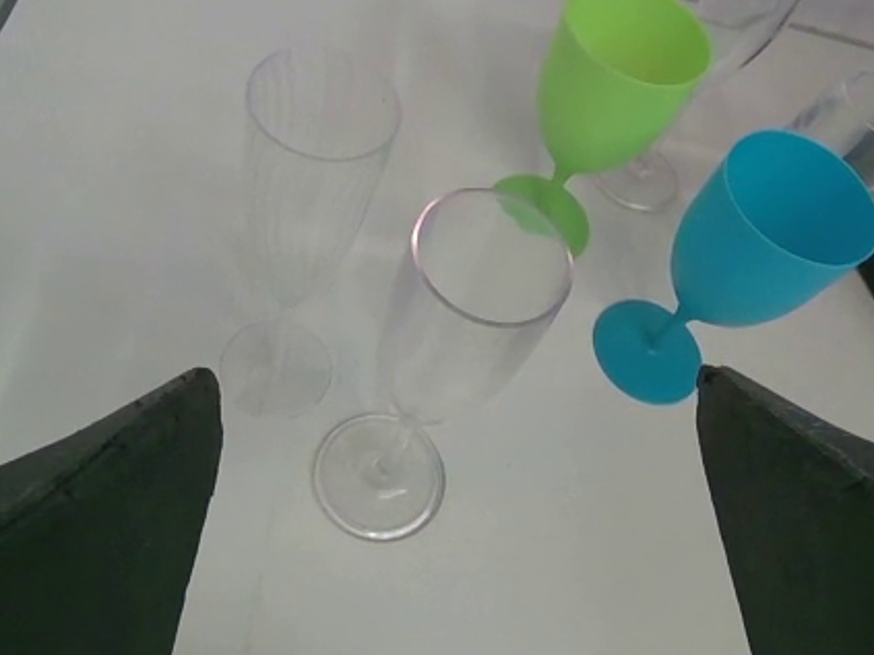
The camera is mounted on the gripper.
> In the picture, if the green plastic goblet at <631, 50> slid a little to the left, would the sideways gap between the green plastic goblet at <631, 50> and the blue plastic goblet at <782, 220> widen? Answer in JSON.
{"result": "yes"}
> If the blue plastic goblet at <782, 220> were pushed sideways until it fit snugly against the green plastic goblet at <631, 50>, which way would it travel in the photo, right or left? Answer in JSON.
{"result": "left"}
